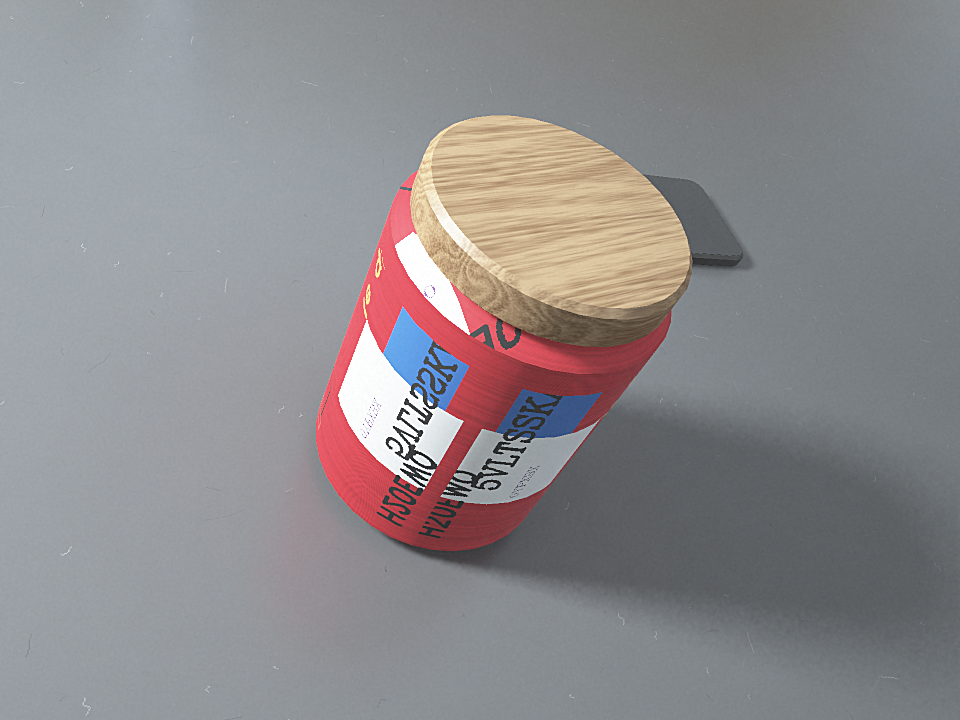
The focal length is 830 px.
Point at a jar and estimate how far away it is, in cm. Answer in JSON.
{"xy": [495, 328], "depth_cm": 21.4}
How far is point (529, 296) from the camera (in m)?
0.204
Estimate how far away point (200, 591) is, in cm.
25.7
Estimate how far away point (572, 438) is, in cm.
25.1
